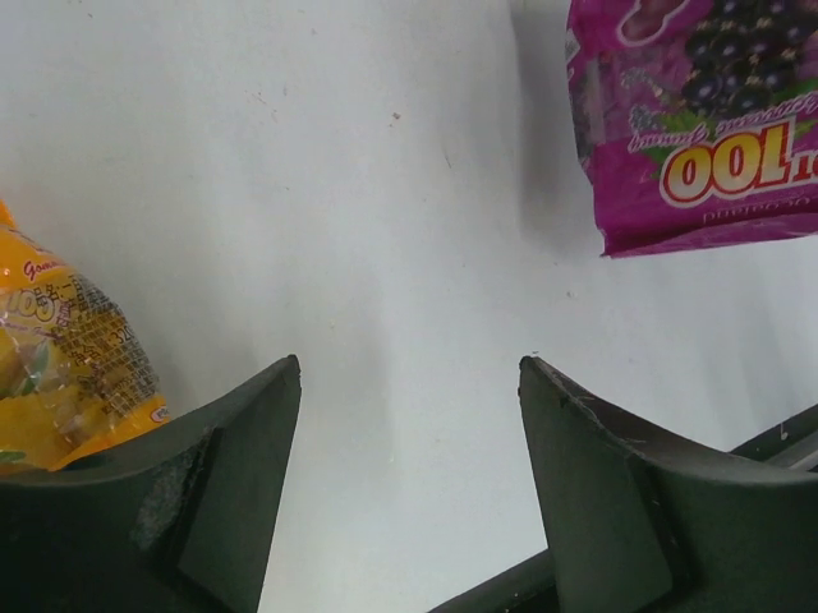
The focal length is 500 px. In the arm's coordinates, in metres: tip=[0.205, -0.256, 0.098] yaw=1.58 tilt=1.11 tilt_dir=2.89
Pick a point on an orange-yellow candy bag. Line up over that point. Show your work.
Orange-yellow candy bag: pixel (81, 395)
Spot straight below the gripper: (318, 377)
Gap right in the image ≈ -0.087 m
Gap up in the image ≈ -0.007 m
Image right, in the arm's axes = (cos(yaw), sin(yaw)) = (cos(1.58), sin(1.58)) = (-0.009, 1.000)
Image up, in the arm's axes = (-sin(yaw), cos(yaw)) = (-1.000, -0.009)
Move = gap right * image right + gap up * image up = -0.087 * (-0.009, 1.000) + (-0.007) * (-1.000, -0.009) = (0.008, -0.087) m
Goal = tip + move = (0.205, -0.256) + (0.008, -0.087) = (0.213, -0.343) m
Length of the move = sqrt(0.008^2 + (-0.087)^2) = 0.087 m
Lined up before the move (within 0.02 m)? 0.087 >= 0.02, so no
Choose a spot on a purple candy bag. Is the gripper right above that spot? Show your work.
Purple candy bag: pixel (694, 92)
Spot straight below the gripper: (318, 377)
Gap right in the image ≈ 0.140 m
Gap up in the image ≈ 0.127 m
Image right, in the arm's axes = (cos(yaw), sin(yaw)) = (cos(1.58), sin(1.58)) = (-0.009, 1.000)
Image up, in the arm's axes = (-sin(yaw), cos(yaw)) = (-1.000, -0.009)
Move = gap right * image right + gap up * image up = 0.140 * (-0.009, 1.000) + 0.127 * (-1.000, -0.009) = (-0.128, 0.139) m
Goal = tip + move = (0.205, -0.256) + (-0.128, 0.139) = (0.077, -0.117) m
Length of the move = sqrt((-0.128)^2 + 0.139^2) = 0.189 m
Lined up (within 0.02 m)? 0.189 >= 0.02, so no
